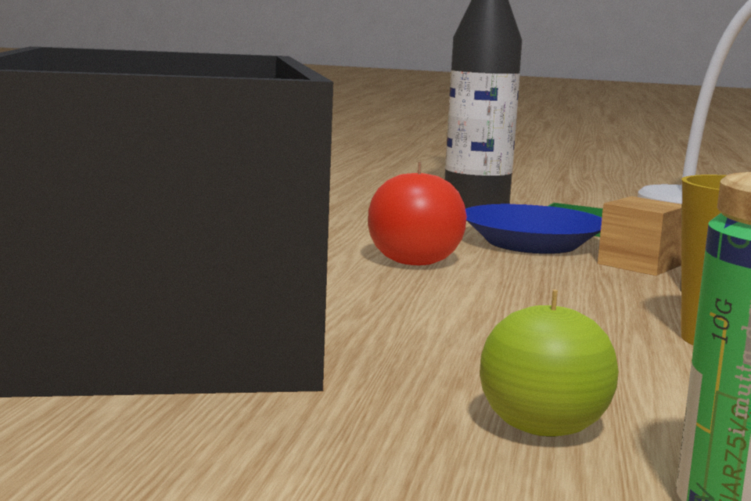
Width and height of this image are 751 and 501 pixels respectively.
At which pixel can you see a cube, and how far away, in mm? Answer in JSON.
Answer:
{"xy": [641, 235], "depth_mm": 843}

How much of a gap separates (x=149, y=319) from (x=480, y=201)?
622 mm

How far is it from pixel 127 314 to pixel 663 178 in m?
1.03

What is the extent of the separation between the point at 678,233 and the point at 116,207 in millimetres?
532

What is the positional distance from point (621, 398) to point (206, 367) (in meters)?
0.23

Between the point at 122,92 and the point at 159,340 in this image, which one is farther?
the point at 159,340

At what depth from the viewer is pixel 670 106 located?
273.6 cm

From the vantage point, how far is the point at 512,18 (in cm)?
106.9

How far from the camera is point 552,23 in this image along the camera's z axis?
3.92m

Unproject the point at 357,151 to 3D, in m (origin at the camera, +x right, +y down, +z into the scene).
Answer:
(-0.029, -0.154, 1.533)

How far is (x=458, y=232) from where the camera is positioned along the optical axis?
815mm

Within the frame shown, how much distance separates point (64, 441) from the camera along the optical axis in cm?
47.2

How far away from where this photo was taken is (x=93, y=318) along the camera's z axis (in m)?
0.52

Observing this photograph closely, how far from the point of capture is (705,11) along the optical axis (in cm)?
379.2

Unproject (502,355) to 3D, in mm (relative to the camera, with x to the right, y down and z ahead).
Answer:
(62, 51, 484)

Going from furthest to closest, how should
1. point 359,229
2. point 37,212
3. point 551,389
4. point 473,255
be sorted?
point 359,229
point 473,255
point 37,212
point 551,389

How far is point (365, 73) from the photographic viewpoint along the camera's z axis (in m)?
3.63

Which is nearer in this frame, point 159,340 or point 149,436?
point 149,436
